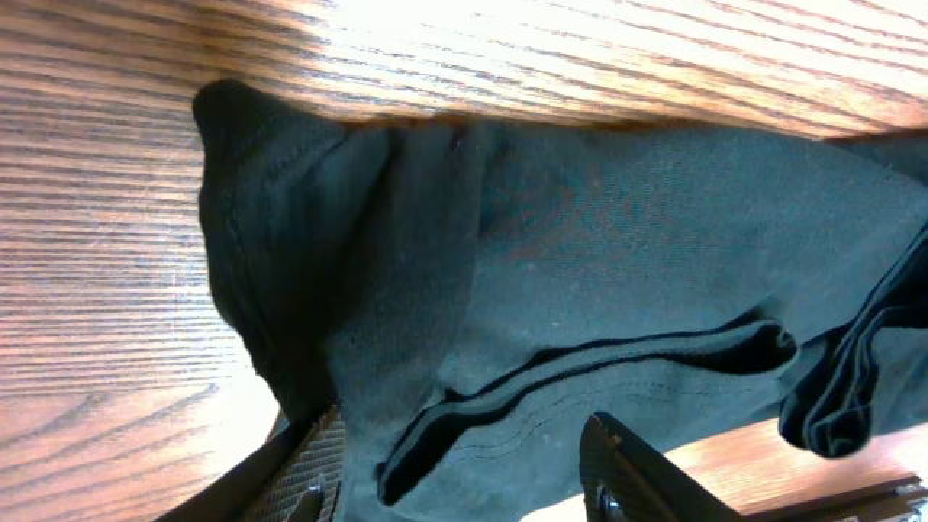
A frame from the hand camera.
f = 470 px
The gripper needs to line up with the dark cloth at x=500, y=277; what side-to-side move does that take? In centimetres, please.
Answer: Right: 1.1 cm
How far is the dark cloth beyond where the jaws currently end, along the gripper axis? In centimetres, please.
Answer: About 5.0 cm
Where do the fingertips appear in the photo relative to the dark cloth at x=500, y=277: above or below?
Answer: Below
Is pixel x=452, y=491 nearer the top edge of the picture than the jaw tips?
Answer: No
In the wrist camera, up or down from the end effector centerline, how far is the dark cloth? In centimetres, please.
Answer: Up: 0.8 cm
